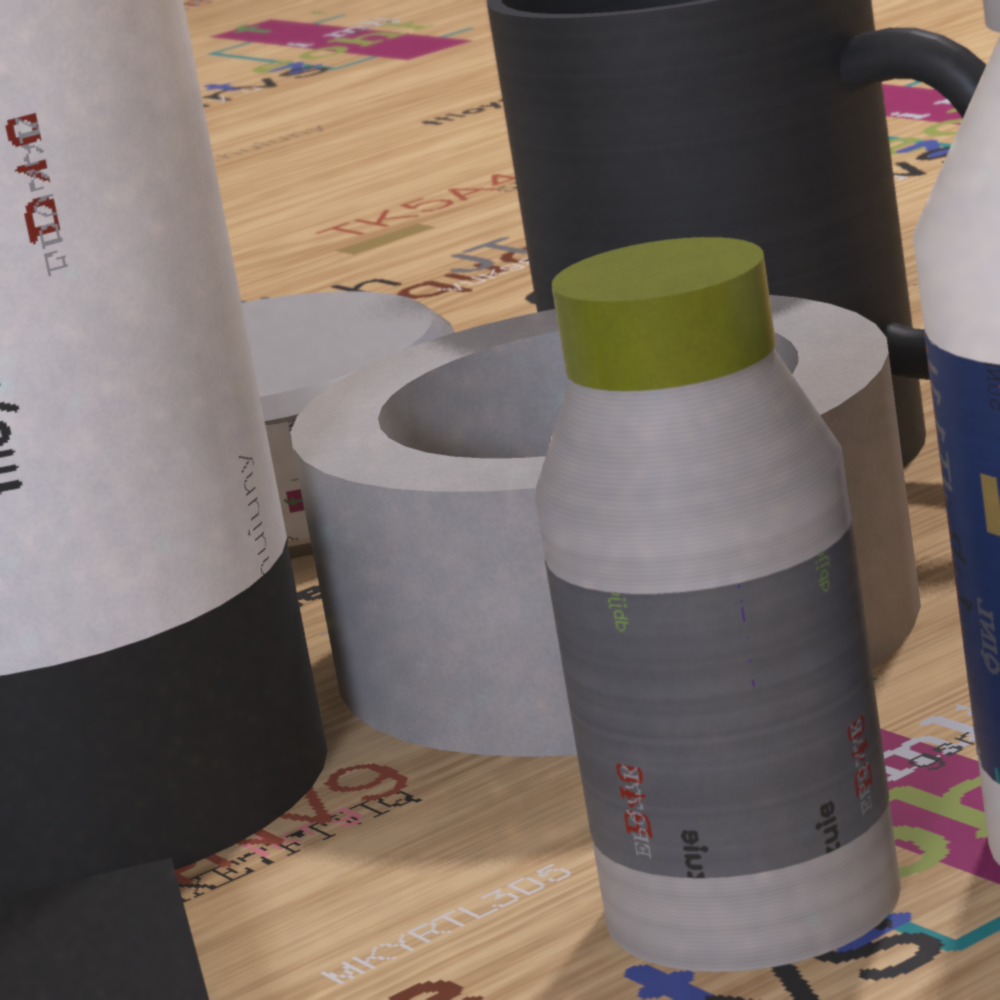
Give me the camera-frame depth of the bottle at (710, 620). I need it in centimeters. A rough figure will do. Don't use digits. forty-six centimetres
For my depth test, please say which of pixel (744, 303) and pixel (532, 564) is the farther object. pixel (532, 564)
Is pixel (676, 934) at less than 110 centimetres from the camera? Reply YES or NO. YES
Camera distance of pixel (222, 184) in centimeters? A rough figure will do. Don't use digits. one hundred two centimetres
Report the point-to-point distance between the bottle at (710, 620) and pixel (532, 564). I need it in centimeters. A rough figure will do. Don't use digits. nine centimetres
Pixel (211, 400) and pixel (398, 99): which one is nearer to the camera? pixel (211, 400)
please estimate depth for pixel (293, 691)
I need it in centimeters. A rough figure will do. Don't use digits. fifty-six centimetres
